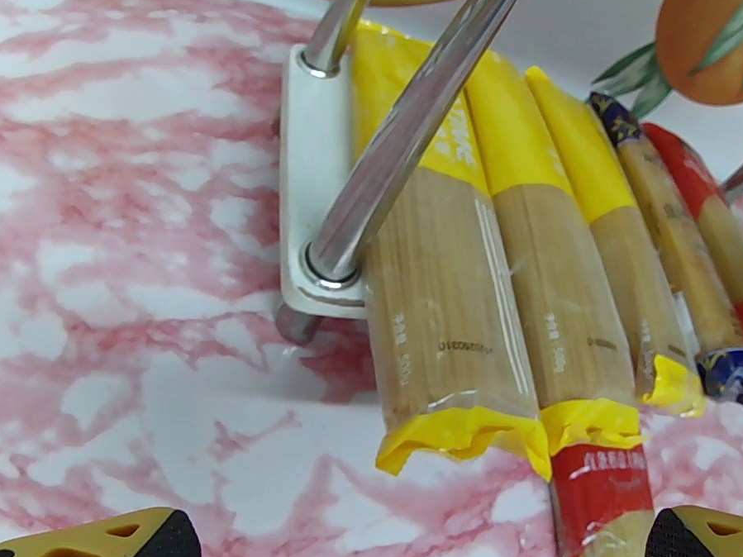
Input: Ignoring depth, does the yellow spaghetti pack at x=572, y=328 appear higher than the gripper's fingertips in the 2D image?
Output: Yes.
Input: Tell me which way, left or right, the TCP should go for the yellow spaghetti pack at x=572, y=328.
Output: The yellow spaghetti pack at x=572, y=328? right.
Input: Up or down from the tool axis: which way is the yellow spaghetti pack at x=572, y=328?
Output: It's down.
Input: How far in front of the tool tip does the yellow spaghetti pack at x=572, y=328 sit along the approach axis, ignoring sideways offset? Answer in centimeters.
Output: Approximately 16.2 centimeters.
